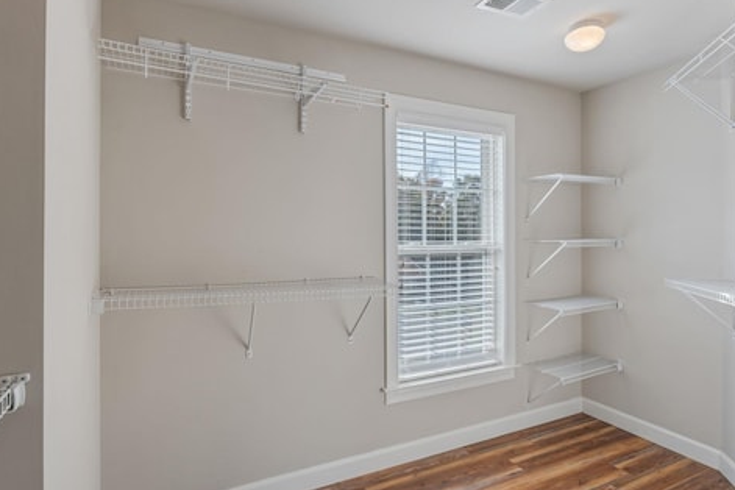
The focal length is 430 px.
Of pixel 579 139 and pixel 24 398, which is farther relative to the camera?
pixel 579 139

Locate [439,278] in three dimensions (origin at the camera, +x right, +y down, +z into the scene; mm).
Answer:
(457, 211, 2732)

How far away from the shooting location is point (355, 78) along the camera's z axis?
7.74 ft

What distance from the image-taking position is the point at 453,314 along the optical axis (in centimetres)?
280

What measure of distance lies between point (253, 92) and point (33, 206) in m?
1.35

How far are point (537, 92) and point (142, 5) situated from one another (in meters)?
2.50

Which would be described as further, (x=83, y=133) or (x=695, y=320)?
(x=695, y=320)

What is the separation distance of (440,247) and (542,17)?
136 cm

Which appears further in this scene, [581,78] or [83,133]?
[581,78]

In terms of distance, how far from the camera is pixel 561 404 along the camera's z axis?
3190mm

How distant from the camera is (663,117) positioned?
2735 millimetres

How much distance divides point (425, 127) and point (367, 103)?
0.49 metres

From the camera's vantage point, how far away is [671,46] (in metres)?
2.42

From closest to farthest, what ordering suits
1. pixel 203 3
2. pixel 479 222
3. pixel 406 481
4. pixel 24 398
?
pixel 24 398 < pixel 203 3 < pixel 406 481 < pixel 479 222

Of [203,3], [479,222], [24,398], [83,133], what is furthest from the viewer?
[479,222]

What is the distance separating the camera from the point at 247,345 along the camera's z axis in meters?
2.11

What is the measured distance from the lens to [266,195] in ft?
7.02

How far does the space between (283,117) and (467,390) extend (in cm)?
202

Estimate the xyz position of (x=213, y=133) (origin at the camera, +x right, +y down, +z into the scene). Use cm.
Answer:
(-73, -53, 202)

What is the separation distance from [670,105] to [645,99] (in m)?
0.18

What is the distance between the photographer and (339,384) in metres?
2.37

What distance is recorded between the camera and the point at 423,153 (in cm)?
265

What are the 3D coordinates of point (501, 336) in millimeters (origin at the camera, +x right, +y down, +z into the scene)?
(915, 619, 2933)
